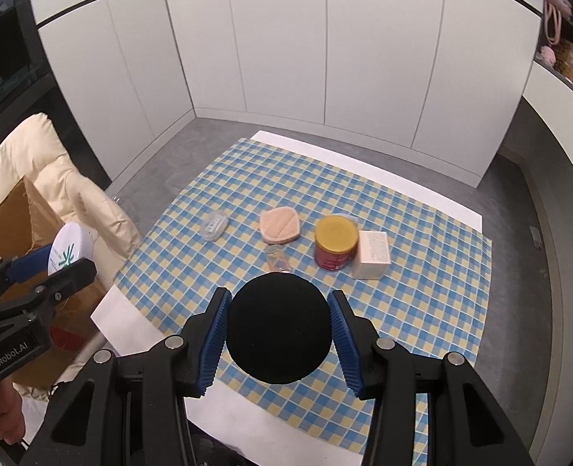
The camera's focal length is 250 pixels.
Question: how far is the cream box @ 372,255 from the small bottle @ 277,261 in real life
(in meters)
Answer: My estimate is 0.133 m.

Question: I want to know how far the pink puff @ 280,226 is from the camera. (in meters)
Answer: Roughly 0.381 m from the viewpoint.

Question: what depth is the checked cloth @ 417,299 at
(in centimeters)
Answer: Close to 31.9 cm.

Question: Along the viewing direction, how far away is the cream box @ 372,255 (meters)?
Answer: About 0.308 m from the camera.

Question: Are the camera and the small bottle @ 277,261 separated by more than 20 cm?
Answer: yes

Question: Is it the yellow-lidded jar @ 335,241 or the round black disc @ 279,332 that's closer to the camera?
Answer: The round black disc is closest.

